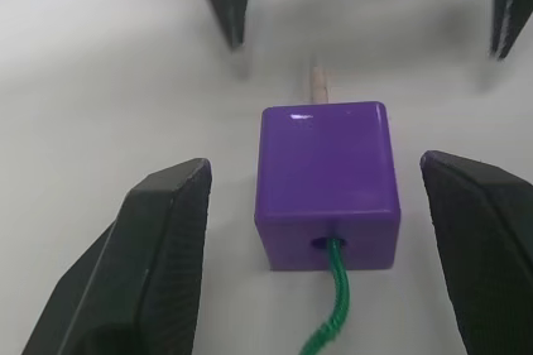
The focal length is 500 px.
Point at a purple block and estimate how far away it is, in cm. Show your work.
Position in the image: (327, 173)
Endpoints: (257, 188), (396, 185)
Size in pixels = sqrt((396 - 257)**2 + (188 - 185)**2) = 139 px
Physical size ~ 2.8 cm
Distance from the camera = focal length * physical size / size in pixels = 500 * 2.8 / 139 = 10.1 cm
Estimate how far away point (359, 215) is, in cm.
9.5
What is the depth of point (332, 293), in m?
0.110
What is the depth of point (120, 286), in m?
0.060
